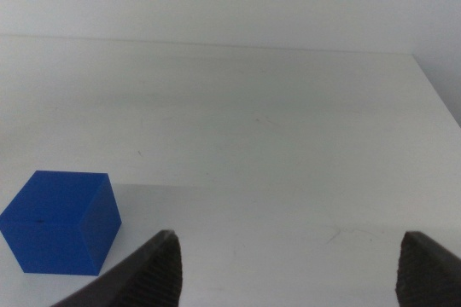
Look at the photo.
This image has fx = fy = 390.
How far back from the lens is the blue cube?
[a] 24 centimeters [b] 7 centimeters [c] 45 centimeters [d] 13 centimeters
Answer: a
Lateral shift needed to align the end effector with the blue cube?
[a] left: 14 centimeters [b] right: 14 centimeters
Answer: a
